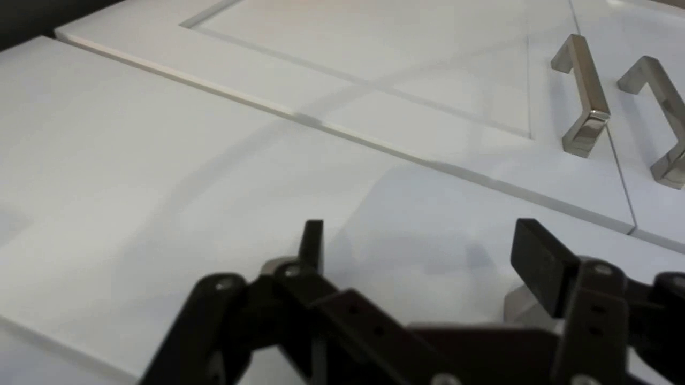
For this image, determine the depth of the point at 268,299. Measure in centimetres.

Its depth is about 11.3 cm.

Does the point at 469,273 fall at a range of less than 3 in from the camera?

no

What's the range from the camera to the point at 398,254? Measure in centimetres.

Roughly 19.8 cm.

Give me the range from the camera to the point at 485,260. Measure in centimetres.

I'd say 20.2 cm.

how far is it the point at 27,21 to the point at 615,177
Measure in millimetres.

Straight line: 417 mm.

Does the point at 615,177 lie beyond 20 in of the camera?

no

